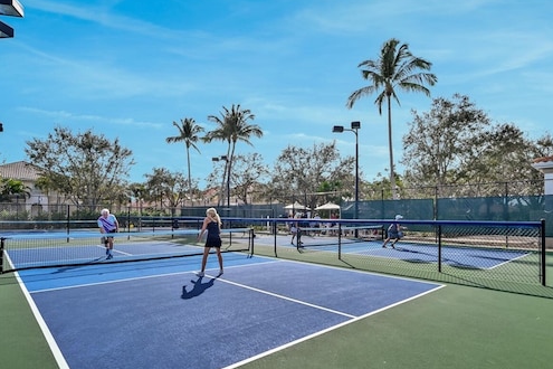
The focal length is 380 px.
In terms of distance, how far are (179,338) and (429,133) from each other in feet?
94.7

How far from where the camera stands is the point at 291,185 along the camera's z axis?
43.7 meters

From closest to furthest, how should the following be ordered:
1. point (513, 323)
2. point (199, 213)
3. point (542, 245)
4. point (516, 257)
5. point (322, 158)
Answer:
point (513, 323) < point (542, 245) < point (516, 257) < point (199, 213) < point (322, 158)

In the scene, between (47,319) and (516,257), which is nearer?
(47,319)

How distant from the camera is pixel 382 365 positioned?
4.12 metres

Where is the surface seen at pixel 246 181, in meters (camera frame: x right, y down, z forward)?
(-3.74, -0.33, 47.73)

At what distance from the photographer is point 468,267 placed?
11.1 meters

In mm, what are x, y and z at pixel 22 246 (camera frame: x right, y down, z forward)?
(-11783, 2888, 17859)

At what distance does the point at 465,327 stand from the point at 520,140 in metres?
29.6

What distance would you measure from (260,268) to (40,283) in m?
5.30

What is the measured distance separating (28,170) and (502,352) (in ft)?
213

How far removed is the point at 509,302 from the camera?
6953mm

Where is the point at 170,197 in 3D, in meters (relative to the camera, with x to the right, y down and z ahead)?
(-16.95, 2.08, 61.39)

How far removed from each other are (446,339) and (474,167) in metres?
28.0

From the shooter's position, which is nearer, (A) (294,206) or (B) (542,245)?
(B) (542,245)

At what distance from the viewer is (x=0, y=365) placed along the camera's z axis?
4.09 meters

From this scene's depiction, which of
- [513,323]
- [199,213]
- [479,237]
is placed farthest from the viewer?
[199,213]

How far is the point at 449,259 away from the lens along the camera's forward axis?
12.9 m

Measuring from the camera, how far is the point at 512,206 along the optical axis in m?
17.1

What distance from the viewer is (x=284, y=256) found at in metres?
13.5

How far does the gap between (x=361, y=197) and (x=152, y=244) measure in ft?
82.6

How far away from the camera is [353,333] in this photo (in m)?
5.15

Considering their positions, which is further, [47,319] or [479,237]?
[479,237]
